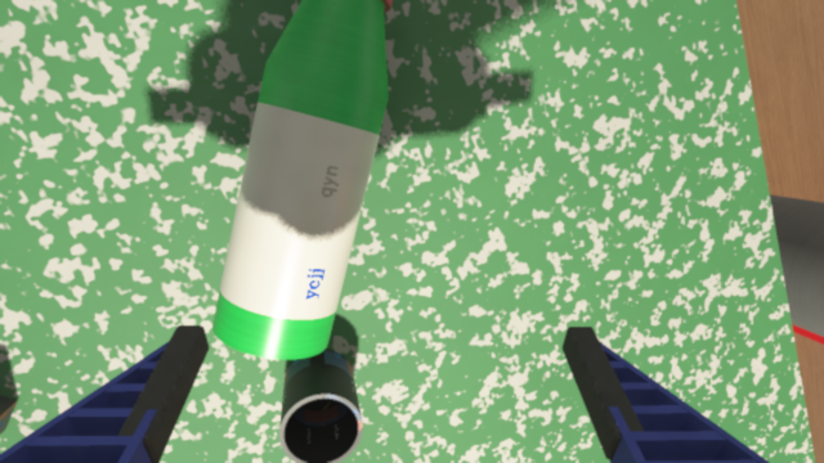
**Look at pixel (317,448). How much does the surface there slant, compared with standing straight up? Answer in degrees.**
0

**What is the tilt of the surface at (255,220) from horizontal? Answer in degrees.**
39

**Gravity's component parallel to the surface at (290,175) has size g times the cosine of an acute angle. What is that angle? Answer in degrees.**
75

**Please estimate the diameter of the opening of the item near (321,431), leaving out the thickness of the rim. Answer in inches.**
1.1

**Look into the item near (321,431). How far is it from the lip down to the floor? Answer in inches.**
1.4

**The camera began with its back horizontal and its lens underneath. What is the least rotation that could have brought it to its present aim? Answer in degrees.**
17

